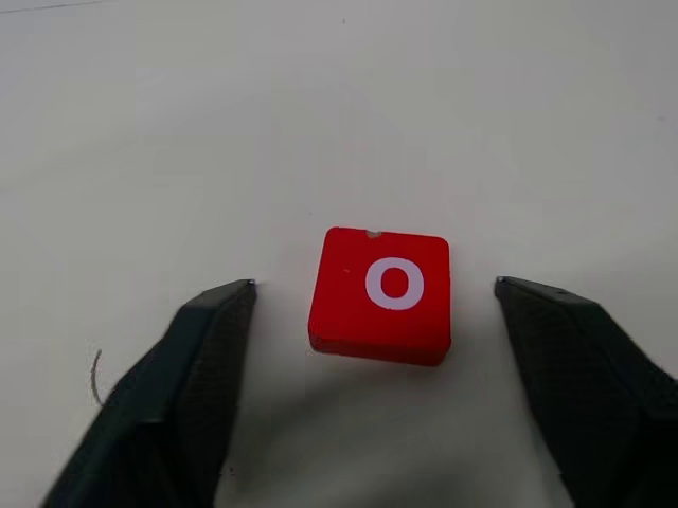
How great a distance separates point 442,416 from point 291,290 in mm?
46

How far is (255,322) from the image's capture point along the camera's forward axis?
10.2 centimetres

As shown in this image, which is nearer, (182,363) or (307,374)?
(182,363)

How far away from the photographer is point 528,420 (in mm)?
91

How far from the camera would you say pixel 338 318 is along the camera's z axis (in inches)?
3.53

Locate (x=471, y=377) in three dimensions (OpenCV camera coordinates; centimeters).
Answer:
(3.4, 3.0, 9.8)

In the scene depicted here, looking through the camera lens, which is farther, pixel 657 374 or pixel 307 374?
pixel 307 374

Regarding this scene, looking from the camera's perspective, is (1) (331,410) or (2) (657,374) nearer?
(2) (657,374)

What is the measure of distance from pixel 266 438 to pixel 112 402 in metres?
0.04

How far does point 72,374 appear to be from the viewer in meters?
0.10

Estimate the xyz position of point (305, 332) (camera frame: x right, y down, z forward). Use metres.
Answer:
(-0.006, 0.020, 0.103)

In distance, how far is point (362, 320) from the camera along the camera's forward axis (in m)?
0.09

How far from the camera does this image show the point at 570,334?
0.07m

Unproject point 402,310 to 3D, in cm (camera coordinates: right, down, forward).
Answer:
(1.6, 1.3, 9.2)

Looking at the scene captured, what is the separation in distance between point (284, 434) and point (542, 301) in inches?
2.37

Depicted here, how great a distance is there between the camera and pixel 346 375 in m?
0.10

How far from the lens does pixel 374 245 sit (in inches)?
3.97

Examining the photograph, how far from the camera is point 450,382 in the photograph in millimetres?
98

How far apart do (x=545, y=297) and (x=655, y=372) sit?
0.073 ft
